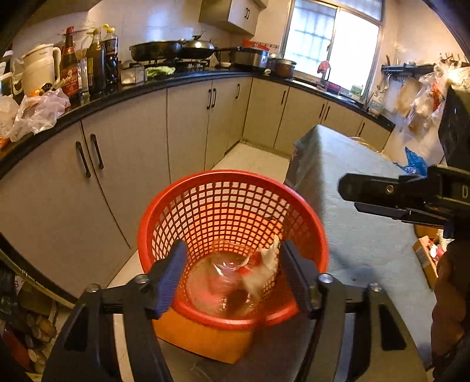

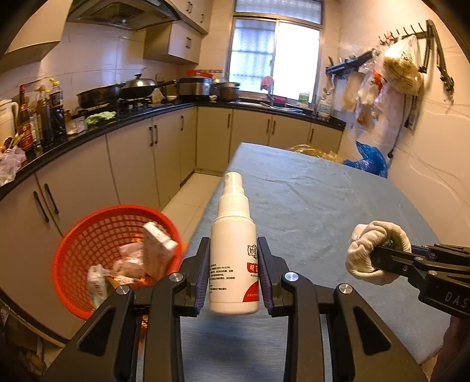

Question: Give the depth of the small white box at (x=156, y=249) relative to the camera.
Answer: 7.7 in

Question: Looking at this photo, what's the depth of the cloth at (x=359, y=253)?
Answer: 4.7 in

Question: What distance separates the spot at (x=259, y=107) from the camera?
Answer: 60.1 in

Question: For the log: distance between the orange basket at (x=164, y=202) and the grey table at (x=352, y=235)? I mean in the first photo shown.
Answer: 10.0 in

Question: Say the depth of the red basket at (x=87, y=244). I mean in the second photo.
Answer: 9.2 in

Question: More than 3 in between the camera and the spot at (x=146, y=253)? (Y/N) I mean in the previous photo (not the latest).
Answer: Y

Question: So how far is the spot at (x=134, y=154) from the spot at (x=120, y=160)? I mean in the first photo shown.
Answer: 2.7 in

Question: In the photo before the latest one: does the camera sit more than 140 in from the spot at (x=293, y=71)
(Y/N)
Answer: N

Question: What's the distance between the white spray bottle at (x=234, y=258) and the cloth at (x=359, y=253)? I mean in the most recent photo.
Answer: 4.3 in

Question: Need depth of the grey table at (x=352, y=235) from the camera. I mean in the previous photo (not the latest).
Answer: 8.2 in

